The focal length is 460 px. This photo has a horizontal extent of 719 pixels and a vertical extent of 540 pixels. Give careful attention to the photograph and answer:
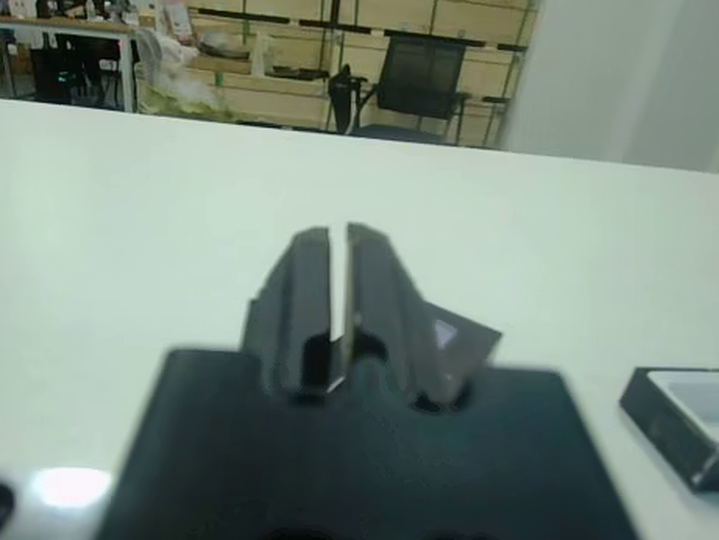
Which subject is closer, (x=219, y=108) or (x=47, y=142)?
(x=47, y=142)

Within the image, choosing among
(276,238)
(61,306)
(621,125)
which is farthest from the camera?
(621,125)

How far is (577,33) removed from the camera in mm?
2050

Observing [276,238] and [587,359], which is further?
[276,238]

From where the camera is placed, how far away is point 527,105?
2.204 m

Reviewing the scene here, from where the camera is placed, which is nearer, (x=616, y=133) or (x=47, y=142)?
(x=47, y=142)

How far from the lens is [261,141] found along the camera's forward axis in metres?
0.603

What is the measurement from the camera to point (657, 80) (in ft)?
6.506

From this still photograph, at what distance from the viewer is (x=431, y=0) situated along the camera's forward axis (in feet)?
7.348

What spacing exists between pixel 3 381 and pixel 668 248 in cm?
47.3

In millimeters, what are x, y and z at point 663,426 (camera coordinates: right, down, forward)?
(124, 64, 194)

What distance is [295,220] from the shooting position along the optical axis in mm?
372

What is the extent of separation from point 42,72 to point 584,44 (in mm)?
3433

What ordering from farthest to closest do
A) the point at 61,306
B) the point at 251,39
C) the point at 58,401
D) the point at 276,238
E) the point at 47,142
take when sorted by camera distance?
the point at 251,39
the point at 47,142
the point at 276,238
the point at 61,306
the point at 58,401

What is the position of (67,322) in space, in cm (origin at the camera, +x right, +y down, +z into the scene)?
(-14.4, 2.6, 21.9)

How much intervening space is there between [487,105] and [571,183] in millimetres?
1993

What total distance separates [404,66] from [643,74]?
3.317ft

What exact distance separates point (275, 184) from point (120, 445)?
0.324 metres

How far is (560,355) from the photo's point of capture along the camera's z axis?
0.246 meters

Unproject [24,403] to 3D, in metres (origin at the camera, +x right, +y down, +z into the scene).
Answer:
(-0.130, 0.052, 0.171)

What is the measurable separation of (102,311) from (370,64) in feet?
7.856

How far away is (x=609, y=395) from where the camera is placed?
0.222 metres

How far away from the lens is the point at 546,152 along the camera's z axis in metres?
2.235
